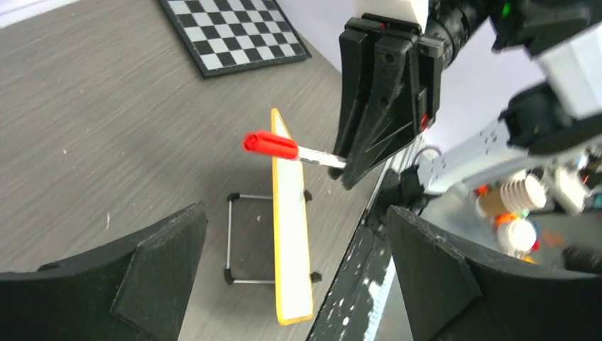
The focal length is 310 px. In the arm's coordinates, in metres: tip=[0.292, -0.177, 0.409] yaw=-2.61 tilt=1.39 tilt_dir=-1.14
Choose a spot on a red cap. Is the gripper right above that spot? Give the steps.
Red cap: at (262, 142)
Going straight down, the gripper lands at: (168, 294)
Gap right in the picture ≈ -0.011 m, after correcting for the viewing angle (in raw pixels, the point is right of the landing spot)
Gap up in the picture ≈ 0.048 m
Picture right, in the arm's axes = (cos(yaw), sin(yaw)) = (cos(-2.61), sin(-2.61)) = (-0.862, -0.507)
Picture up, in the arm's axes = (-sin(yaw), cos(yaw)) = (0.507, -0.862)
Move = gap right × picture right + gap up × picture up = -0.011 × (-0.862, -0.507) + 0.048 × (0.507, -0.862) = (0.034, -0.036) m
New position = tip + move = (0.292, -0.177) + (0.034, -0.036) = (0.326, -0.213) m
Distance to move = √(0.034² + (-0.036)²) = 0.050 m
Lined up (within 0.02 m)? 0.050 ≥ 0.02, so no
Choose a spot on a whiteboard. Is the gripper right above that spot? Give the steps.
Whiteboard: at (287, 239)
Going straight down, the gripper lands at: (168, 294)
Gap right in the picture ≈ 0.120 m
Gap up in the picture ≈ 0.062 m
Picture right, in the arm's axes = (cos(yaw), sin(yaw)) = (cos(-2.61), sin(-2.61)) = (-0.862, -0.507)
Picture up, in the arm's axes = (-sin(yaw), cos(yaw)) = (0.507, -0.862)
Move = gap right × picture right + gap up × picture up = 0.120 × (-0.862, -0.507) + 0.062 × (0.507, -0.862) = (-0.072, -0.114) m
New position = tip + move = (0.292, -0.177) + (-0.072, -0.114) = (0.220, -0.291) m
Distance to move = √((-0.072)² + (-0.114)²) = 0.135 m
Lined up (within 0.02 m)? 0.135 ≥ 0.02, so no
